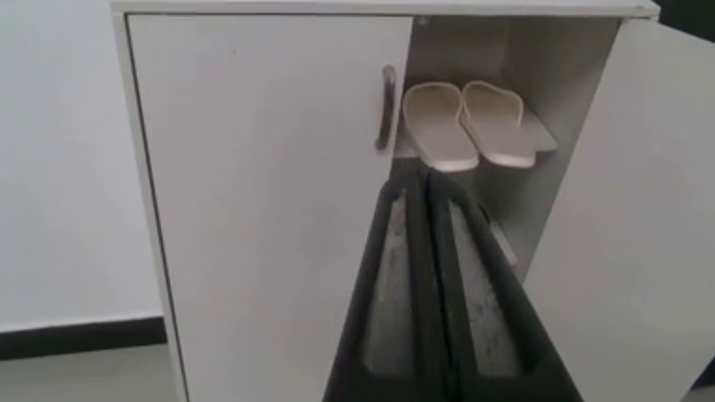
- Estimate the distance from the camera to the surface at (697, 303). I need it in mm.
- 713 mm
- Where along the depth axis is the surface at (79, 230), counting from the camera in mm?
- 1004 mm
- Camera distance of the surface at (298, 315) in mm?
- 799 mm
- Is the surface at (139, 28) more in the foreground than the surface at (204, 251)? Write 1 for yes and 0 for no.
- 1
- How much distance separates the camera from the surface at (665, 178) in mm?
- 679 mm
